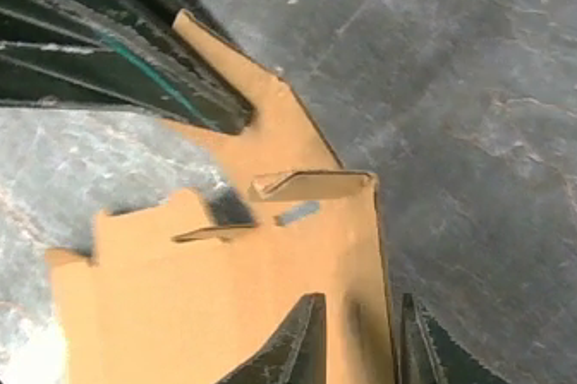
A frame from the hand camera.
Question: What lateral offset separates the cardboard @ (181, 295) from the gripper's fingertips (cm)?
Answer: 7.3 cm to the left

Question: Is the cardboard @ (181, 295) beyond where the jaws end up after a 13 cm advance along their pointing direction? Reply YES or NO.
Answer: NO

